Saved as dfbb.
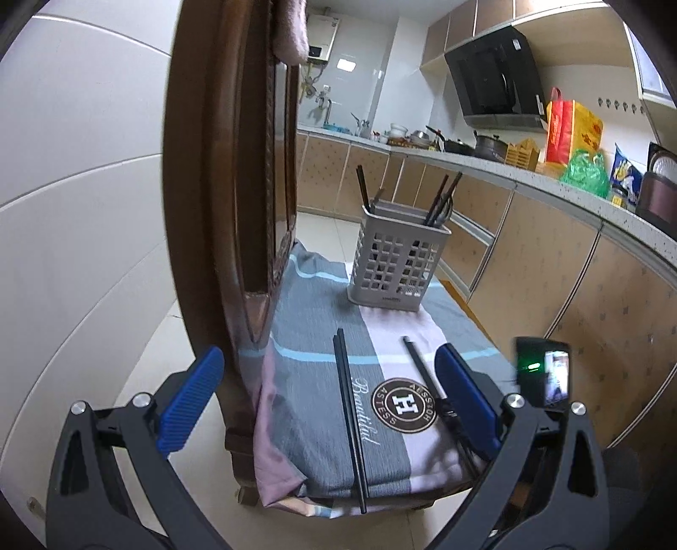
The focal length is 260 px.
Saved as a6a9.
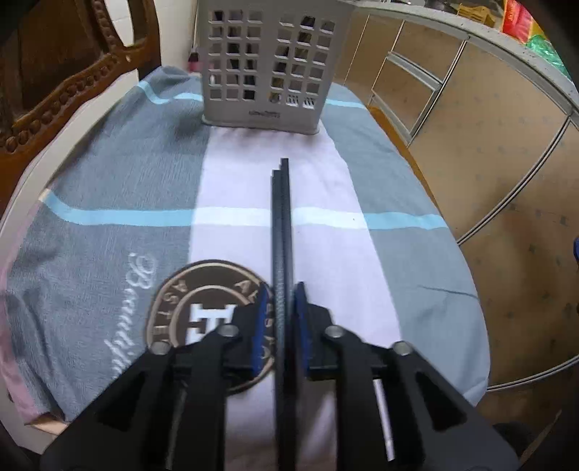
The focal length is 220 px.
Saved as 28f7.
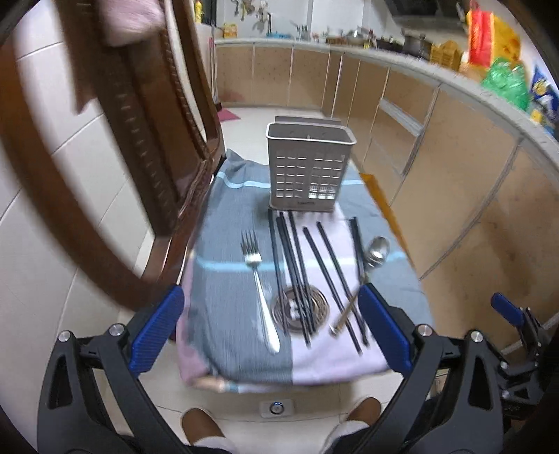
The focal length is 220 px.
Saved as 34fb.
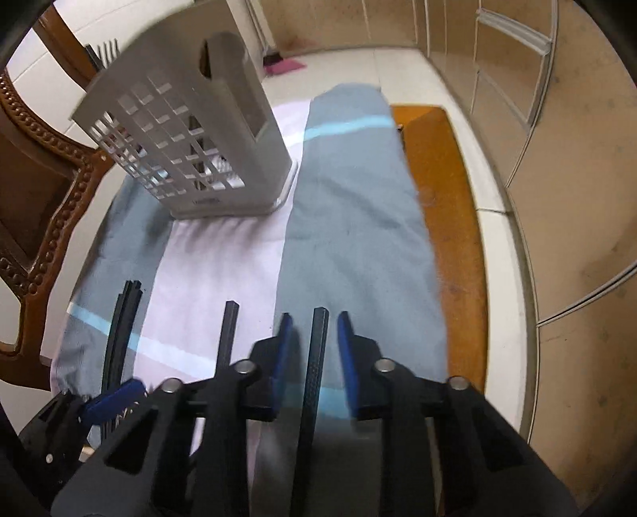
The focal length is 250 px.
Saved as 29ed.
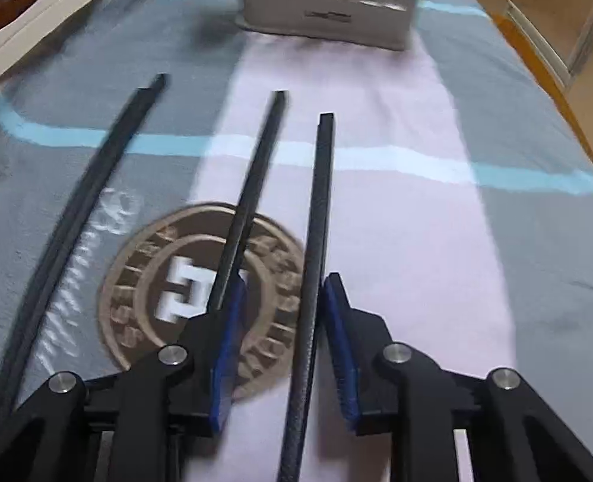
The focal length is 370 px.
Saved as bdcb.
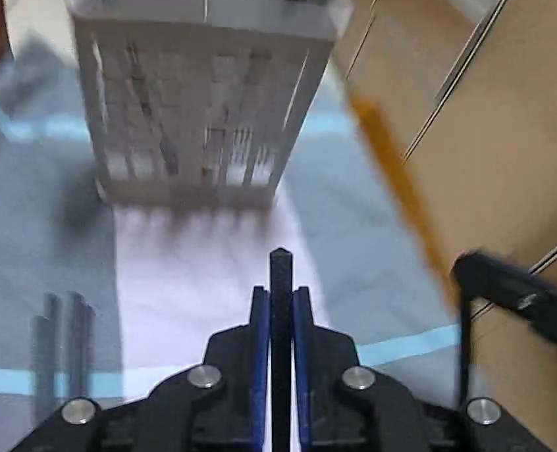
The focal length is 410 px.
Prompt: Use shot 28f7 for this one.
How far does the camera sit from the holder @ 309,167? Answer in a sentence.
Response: From the lens, the holder @ 309,167 is about 36.2 cm away.

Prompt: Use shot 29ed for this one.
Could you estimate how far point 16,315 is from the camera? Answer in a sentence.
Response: From where the picture was taken, point 16,315 is about 11.5 cm away.

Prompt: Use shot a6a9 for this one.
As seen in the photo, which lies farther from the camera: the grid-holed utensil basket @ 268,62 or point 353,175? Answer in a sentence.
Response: When the grid-holed utensil basket @ 268,62 and point 353,175 are compared by camera distance, the farther is point 353,175.

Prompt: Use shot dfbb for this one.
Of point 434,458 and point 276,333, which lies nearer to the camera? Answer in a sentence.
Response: Of point 434,458 and point 276,333, the shallower in depth is point 434,458.

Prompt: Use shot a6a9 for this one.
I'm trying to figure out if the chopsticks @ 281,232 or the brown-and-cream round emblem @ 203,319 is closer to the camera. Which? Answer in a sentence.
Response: The chopsticks @ 281,232 and the brown-and-cream round emblem @ 203,319 differ in depth, and the closer of them is the brown-and-cream round emblem.

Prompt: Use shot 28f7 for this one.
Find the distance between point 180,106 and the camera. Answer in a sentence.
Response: The distance between the lens and point 180,106 is 26.1 cm.

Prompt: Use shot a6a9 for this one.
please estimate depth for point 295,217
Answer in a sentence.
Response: The depth at point 295,217 is 16.7 cm.

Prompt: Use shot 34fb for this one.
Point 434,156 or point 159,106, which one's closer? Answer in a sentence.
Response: Of point 159,106 and point 434,156, the shallower in depth is point 159,106.

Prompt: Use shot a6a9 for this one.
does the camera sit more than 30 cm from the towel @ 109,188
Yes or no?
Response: no

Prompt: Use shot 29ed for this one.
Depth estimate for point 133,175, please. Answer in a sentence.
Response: From the look of it, point 133,175 is 15.8 cm from the camera.

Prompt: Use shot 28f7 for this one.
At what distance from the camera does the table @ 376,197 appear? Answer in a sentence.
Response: Measured from the camera, the table @ 376,197 is 47.6 cm away.

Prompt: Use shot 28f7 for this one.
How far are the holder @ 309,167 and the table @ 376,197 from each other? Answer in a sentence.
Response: distance from the holder @ 309,167 to the table @ 376,197 is roughly 22.3 cm

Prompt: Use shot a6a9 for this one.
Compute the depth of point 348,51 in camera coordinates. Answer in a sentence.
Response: The distance from the camera to point 348,51 is 106.1 cm.

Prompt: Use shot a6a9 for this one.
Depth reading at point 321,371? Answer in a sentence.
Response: From where the picture was taken, point 321,371 is about 6.5 cm away.

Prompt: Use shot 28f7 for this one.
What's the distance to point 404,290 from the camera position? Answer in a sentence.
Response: The depth at point 404,290 is 29.7 cm.

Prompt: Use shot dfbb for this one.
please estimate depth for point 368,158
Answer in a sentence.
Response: The camera sees point 368,158 at a depth of 218.1 cm.

